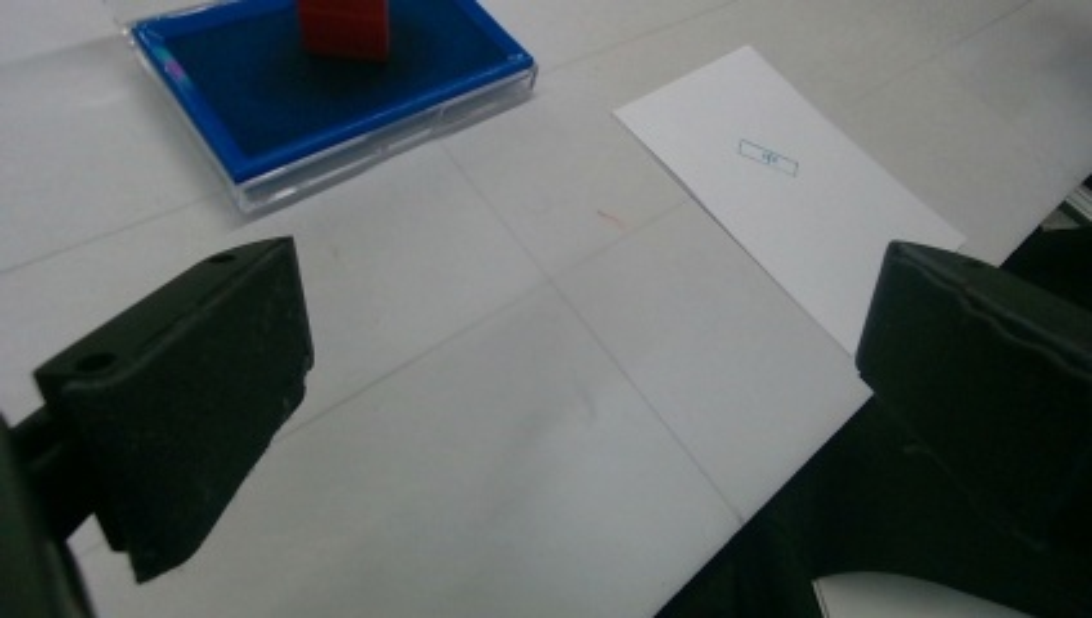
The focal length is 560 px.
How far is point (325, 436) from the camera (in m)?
0.169
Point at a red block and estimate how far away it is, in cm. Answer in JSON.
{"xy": [359, 34], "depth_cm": 21.8}
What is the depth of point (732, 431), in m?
0.199
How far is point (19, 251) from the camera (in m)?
0.177
